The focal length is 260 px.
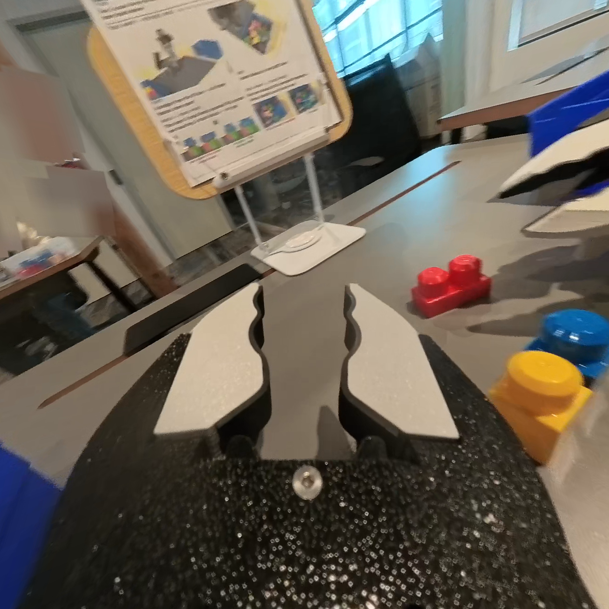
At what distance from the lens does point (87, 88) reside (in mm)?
2623

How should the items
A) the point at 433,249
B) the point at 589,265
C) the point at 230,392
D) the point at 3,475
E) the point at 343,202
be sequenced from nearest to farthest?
1. the point at 230,392
2. the point at 3,475
3. the point at 589,265
4. the point at 433,249
5. the point at 343,202

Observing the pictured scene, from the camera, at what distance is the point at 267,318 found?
0.344 meters

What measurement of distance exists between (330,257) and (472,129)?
3634 mm

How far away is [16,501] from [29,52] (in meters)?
4.042

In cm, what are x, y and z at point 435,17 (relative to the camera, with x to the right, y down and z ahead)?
(162.2, -356.0, 317.4)

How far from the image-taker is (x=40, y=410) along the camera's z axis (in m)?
0.353

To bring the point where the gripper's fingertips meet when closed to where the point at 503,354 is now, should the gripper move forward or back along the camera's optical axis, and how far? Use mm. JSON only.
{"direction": "forward", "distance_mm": 53}

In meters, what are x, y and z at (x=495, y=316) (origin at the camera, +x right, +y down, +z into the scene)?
(0.169, 0.011, 0.226)

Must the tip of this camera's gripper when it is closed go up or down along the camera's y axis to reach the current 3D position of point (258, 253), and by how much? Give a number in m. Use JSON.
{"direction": "up", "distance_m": 0.100}

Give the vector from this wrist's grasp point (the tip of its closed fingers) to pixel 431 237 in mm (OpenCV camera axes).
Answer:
(184, -88, 225)

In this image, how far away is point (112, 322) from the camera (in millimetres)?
2326

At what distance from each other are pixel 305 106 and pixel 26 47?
12.427 ft

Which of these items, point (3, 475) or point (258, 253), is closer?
point (3, 475)

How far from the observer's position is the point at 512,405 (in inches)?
5.24

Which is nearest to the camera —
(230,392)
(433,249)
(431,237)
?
(230,392)

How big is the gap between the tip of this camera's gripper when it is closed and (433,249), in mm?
272

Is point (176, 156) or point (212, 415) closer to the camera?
point (212, 415)

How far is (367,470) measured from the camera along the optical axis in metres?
0.051

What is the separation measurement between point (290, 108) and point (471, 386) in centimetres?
48.7

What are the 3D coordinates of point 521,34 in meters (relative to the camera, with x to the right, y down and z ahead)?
(2.388, -2.971, 2.811)

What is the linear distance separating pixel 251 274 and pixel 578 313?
426 mm

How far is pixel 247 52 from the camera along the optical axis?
15.04 inches

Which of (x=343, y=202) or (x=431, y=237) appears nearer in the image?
(x=431, y=237)

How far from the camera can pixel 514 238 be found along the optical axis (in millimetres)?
303

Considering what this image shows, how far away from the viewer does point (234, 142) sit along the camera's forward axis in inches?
15.44

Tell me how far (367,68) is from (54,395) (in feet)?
5.033
